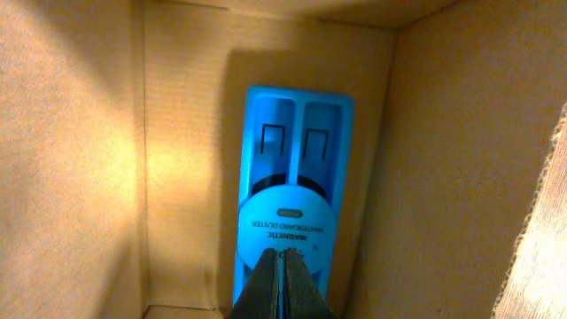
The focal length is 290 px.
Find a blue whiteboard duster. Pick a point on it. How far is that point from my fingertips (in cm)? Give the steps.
Where the fingertips would meet: at (281, 262), depth ≈ 9.5 cm
Blue whiteboard duster: at (298, 120), depth ≈ 13.5 cm
Ahead = object depth − fingertip depth = 13.5 − 9.5 = 4.0 cm
Right of the fingertips ≈ 0.7 cm
Down from the fingertips ≈ -5.2 cm
Distance = √(ahead² + right² + down²) = √(4.0² + 0.7² + (-5.2)²) = 6.6 cm
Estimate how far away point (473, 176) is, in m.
0.083
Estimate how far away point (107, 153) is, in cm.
12.5
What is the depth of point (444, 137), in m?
0.099
